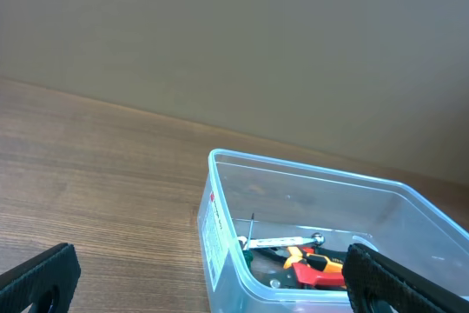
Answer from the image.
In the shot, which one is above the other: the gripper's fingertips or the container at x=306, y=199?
the container at x=306, y=199
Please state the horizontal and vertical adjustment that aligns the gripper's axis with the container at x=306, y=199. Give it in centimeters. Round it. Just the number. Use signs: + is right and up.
[13, -15]
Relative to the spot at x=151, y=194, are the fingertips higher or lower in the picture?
lower
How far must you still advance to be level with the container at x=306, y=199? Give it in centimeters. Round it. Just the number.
25
